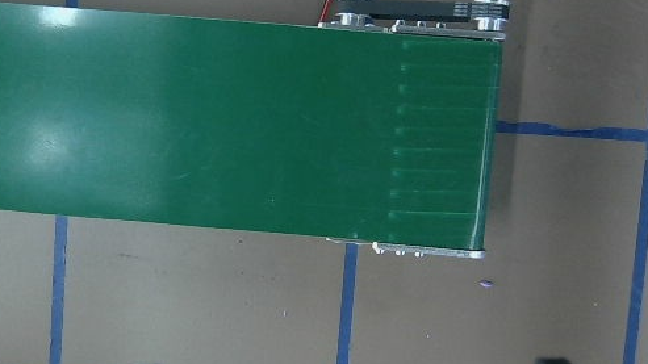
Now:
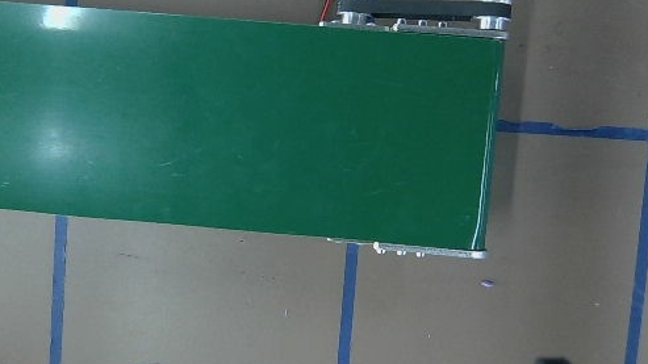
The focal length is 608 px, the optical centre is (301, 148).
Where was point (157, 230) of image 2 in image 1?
[156, 231]
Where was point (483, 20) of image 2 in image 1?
[481, 21]
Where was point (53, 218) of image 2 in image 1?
[53, 219]
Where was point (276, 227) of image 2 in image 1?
[276, 228]
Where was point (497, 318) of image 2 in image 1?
[496, 318]
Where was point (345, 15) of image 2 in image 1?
[343, 16]
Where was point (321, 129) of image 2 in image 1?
[320, 129]
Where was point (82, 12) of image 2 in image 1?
[80, 13]
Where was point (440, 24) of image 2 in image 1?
[439, 25]
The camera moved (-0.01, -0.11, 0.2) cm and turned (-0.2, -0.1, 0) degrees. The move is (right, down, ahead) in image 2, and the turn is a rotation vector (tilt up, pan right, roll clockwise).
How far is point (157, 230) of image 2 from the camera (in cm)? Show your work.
Match in image 1: (156, 231)
Lens distortion: small
Without the rotation = (156, 231) rotated by (0.2, 0.1, 0) degrees = (157, 229)
Disparity in y = 229 - 230 = -1 px, too small to triangulate
Depth by eye ~ 51.1 cm
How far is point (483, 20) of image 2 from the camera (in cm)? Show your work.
Match in image 1: (481, 21)
Lens distortion: small
Without the rotation = (481, 21) rotated by (0.2, 0.1, 0) degrees = (482, 19)
Disparity in x = 482 - 483 = -1 px, too small to triangulate
Depth by eye ~ 42.9 cm
